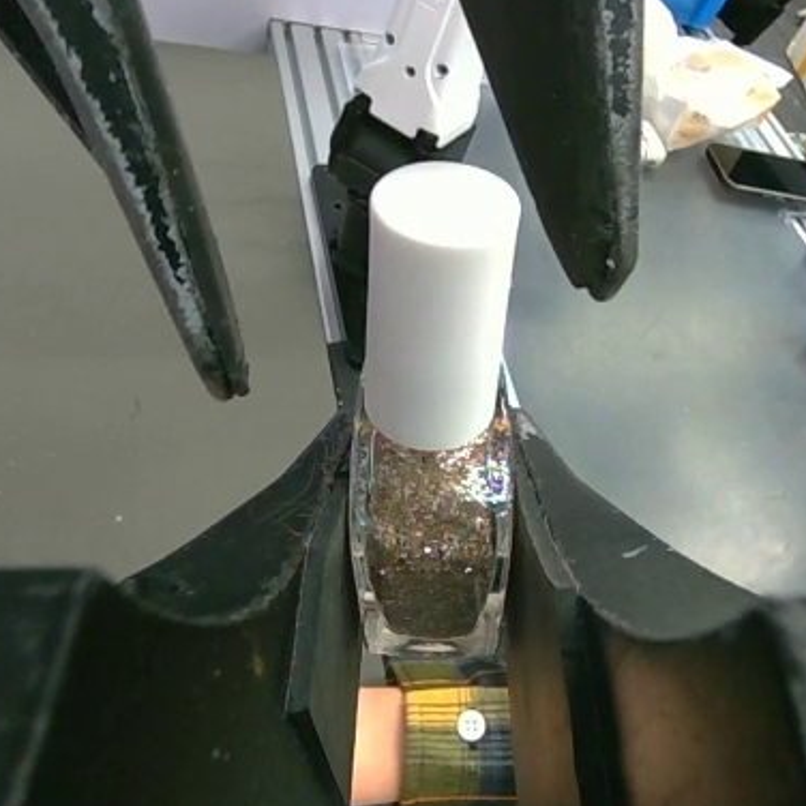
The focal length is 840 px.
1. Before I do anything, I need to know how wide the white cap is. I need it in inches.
Approximately 0.6 inches.
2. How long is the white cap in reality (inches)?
Approximately 1.3 inches.
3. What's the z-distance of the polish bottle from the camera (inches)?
Approximately 3.7 inches.
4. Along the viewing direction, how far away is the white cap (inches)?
Approximately 3.2 inches.
